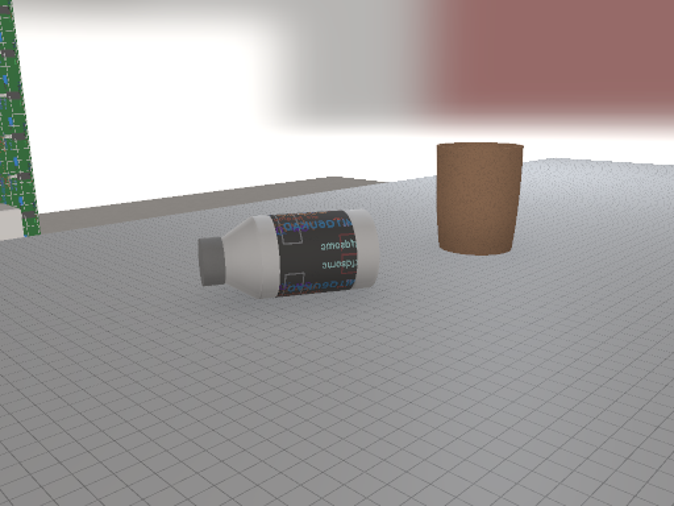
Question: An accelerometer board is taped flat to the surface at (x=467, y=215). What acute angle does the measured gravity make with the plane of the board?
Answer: About 4°.

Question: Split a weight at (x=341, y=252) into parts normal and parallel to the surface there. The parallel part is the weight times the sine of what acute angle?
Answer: About 78°.

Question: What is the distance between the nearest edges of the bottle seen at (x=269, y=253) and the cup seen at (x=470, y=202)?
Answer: About 4.2 in.

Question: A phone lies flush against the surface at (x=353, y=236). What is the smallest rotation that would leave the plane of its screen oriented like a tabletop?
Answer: About 58°.

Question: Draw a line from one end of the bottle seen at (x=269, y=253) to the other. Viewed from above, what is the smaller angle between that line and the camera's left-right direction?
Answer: About 18°.

